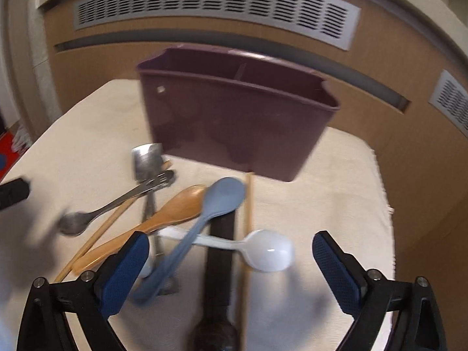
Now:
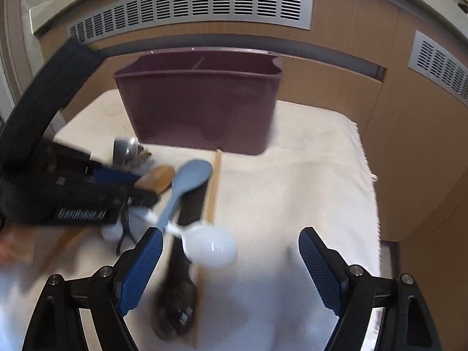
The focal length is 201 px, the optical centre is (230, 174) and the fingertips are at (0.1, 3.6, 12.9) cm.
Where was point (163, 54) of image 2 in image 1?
[196, 52]
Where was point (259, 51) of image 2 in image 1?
[305, 69]
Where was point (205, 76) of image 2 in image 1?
[249, 91]
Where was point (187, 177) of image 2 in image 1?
[219, 198]
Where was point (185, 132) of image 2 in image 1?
[214, 148]
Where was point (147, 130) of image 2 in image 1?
[169, 140]
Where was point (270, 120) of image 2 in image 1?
[311, 149]
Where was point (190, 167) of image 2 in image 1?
[223, 187]
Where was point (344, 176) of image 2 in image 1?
[369, 210]
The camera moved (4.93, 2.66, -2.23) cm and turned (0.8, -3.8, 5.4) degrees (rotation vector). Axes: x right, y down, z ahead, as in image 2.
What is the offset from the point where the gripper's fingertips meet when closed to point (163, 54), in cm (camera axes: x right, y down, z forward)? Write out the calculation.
Same point in image 1: (196, 52)
Lens distortion: too large to triangulate
Estimated depth ≈ 22.2 cm
Right of the camera ≈ -8.9 cm
Down from the camera ≈ -15.8 cm
From the fingertips = (right, down, depth) − fingertips = (-8.9, -15.8, 22.2) − (0.1, 3.6, 12.9) = (-9.0, -19.4, 9.3) cm
Is that point where the fingertips would close? no
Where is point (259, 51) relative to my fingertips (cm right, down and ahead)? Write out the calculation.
Same point in image 1: (305, 69)
Lens distortion: too large to triangulate
Estimated depth ≈ 21.0 cm
Right of the camera ≈ 3.5 cm
Down from the camera ≈ -14.9 cm
From the fingertips = (right, down, depth) − fingertips = (3.5, -14.9, 21.0) − (0.1, 3.6, 12.9) = (3.4, -18.5, 8.1) cm
Is that point where the fingertips would close? no
